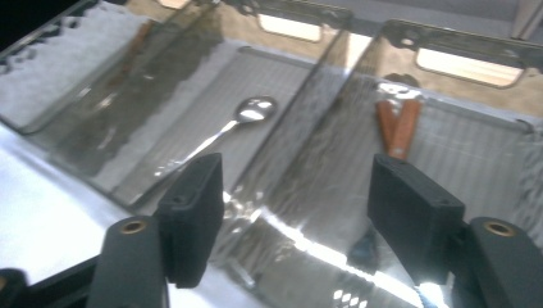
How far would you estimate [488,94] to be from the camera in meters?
0.262

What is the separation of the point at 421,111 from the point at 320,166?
0.131 meters

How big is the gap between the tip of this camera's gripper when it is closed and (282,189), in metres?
0.072

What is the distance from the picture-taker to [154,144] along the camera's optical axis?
308 millimetres

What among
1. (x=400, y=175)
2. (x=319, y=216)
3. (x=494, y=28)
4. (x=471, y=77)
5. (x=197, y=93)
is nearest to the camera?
(x=400, y=175)

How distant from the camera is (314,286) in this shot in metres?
0.209

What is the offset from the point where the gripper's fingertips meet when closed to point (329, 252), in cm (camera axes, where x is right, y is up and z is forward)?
(3.8, -7.2, 10.9)

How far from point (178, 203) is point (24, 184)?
33.9 cm

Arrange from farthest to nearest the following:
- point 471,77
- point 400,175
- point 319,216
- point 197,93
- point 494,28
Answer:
point 494,28
point 197,93
point 471,77
point 319,216
point 400,175

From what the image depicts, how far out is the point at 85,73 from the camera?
39.2 centimetres

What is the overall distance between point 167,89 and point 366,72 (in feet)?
0.745

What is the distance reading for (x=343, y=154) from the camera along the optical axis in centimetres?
26.9

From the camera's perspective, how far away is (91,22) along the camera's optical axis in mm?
379

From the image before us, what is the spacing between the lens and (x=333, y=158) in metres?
0.266

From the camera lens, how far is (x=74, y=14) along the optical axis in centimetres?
35.9

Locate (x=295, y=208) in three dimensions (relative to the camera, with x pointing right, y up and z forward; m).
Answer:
(0.020, -0.046, 0.234)

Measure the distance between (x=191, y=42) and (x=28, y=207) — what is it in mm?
251

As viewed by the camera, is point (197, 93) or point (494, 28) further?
point (494, 28)

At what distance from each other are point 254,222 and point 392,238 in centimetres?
9.2

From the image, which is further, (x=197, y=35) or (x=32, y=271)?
(x=197, y=35)

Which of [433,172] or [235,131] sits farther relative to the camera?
[235,131]

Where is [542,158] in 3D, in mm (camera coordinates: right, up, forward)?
(213, -4, 218)

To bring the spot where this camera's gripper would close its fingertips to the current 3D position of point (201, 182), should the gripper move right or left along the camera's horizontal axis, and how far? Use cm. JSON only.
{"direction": "left", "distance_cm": 2.8}

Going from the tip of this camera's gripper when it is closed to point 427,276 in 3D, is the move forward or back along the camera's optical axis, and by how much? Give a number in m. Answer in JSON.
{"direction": "back", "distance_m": 0.039}

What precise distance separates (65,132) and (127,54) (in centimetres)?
20.8

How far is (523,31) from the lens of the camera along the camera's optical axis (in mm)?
1322

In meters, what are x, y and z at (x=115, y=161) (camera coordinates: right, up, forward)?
(-0.169, -0.008, 0.301)
